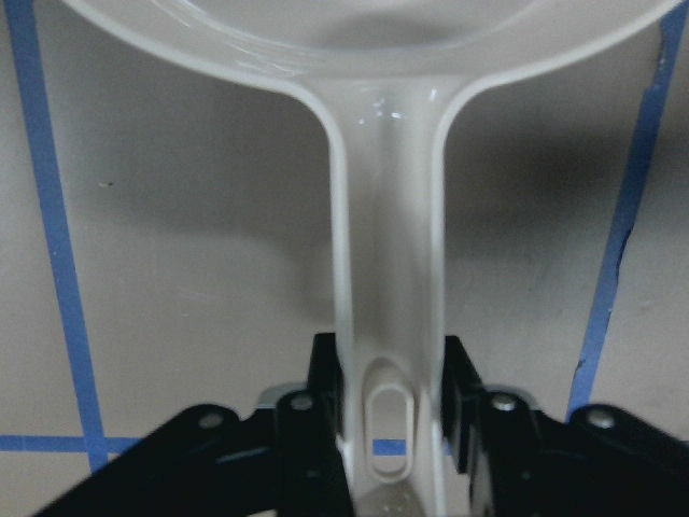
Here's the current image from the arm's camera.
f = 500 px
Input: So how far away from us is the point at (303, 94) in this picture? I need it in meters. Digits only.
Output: 0.14
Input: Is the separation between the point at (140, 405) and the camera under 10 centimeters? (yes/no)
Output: No
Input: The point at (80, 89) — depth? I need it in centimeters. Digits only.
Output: 19
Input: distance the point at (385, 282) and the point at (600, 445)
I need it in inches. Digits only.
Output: 3
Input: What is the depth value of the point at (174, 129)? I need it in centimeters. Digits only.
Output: 20
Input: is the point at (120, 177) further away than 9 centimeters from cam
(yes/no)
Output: Yes
